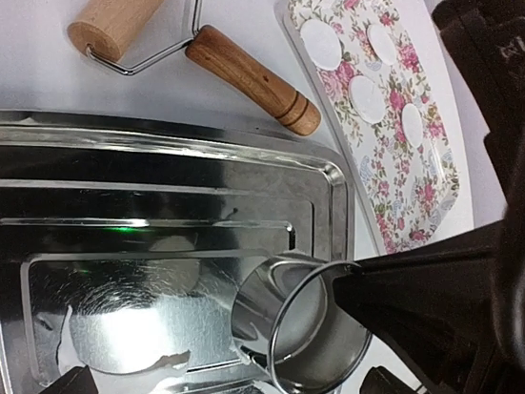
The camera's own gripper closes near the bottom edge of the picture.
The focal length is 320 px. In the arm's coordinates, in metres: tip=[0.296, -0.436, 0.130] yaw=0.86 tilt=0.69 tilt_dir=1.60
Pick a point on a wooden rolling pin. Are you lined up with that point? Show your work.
Wooden rolling pin: at (110, 23)
Where the gripper would land if lowered vertically: (133, 302)
Error right in the image ≈ -0.029 m
Error up in the image ≈ 0.168 m
Image right, in the arm's axes = (cos(yaw), sin(yaw)) = (cos(0.86), sin(0.86)) = (0.652, 0.758)
Image up, in the arm's axes = (-sin(yaw), cos(yaw)) = (-0.758, 0.652)
Move = error right · image right + error up · image up = -0.029 · (0.652, 0.758) + 0.168 · (-0.758, 0.652) = (-0.146, 0.088) m
Target = tip + move = (0.296, -0.436) + (-0.146, 0.088) = (0.150, -0.348) m
Distance to move = √((-0.146)² + 0.088²) = 0.170 m
Lined up (within 0.02 m)? 0.170 ≥ 0.02, so no
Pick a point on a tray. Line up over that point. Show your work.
Tray: at (408, 192)
Where the gripper would land if lowered vertically: (133, 302)
Error right in the image ≈ 0.301 m
Error up in the image ≈ 0.086 m
Image right, in the arm's axes = (cos(yaw), sin(yaw)) = (cos(0.86), sin(0.86)) = (0.652, 0.758)
Image up, in the arm's axes = (-sin(yaw), cos(yaw)) = (-0.758, 0.652)
Move = error right · image right + error up · image up = 0.301 · (0.652, 0.758) + 0.086 · (-0.758, 0.652) = (0.131, 0.284) m
Target = tip + move = (0.296, -0.436) + (0.131, 0.284) = (0.427, -0.152) m
Distance to move = √(0.131² + 0.284²) = 0.313 m
Lined up before the move (within 0.02 m)? 0.313 ≥ 0.02, so no
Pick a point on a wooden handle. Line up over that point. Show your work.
Wooden handle: at (213, 51)
Where the gripper would land if lowered vertically: (133, 302)
Error right in the image ≈ 0.044 m
Error up in the image ≈ 0.168 m
Image right, in the arm's axes = (cos(yaw), sin(yaw)) = (cos(0.86), sin(0.86)) = (0.652, 0.758)
Image up, in the arm's axes = (-sin(yaw), cos(yaw)) = (-0.758, 0.652)
Move = error right · image right + error up · image up = 0.044 · (0.652, 0.758) + 0.168 · (-0.758, 0.652) = (-0.099, 0.143) m
Target = tip + move = (0.296, -0.436) + (-0.099, 0.143) = (0.197, -0.293) m
Distance to move = √((-0.099)² + 0.143²) = 0.174 m
Lined up before the move (within 0.02 m)? 0.174 ≥ 0.02, so no
